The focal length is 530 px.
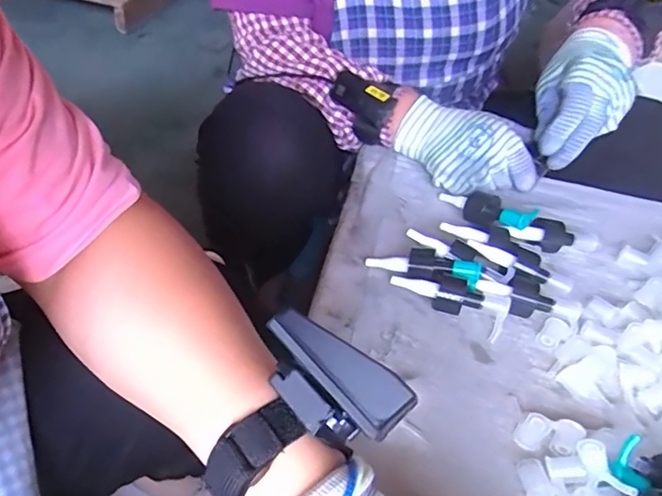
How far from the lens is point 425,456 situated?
342 mm

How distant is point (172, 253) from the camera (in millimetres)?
301

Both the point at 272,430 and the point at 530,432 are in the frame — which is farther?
the point at 530,432

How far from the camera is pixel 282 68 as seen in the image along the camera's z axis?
59.0 cm

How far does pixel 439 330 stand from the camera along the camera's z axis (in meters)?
0.420

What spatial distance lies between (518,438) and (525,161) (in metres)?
0.264

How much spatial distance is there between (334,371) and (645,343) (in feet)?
0.964

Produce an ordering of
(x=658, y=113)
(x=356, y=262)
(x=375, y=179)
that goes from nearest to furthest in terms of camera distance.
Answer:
(x=356, y=262) → (x=375, y=179) → (x=658, y=113)

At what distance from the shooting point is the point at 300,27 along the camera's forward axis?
59.5cm

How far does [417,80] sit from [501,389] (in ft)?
1.259

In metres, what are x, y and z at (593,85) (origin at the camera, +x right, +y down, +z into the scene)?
(0.219, -0.137, 0.484)

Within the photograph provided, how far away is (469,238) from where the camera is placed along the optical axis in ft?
1.545

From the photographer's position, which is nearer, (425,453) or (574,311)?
(425,453)

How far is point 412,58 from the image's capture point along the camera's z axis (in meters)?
0.607

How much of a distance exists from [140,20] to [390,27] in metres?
1.361

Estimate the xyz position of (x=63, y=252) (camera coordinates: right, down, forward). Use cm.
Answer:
(-15.1, 0.3, 28.1)

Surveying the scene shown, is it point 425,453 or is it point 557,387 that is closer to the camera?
point 425,453

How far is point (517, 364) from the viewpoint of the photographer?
409 millimetres

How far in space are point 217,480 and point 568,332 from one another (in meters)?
0.303

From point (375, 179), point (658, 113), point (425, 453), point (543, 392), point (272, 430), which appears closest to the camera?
point (272, 430)

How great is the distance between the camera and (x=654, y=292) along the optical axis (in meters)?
0.477

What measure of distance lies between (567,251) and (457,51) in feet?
0.835

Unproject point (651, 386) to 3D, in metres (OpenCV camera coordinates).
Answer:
(0.221, 0.098, 0.398)
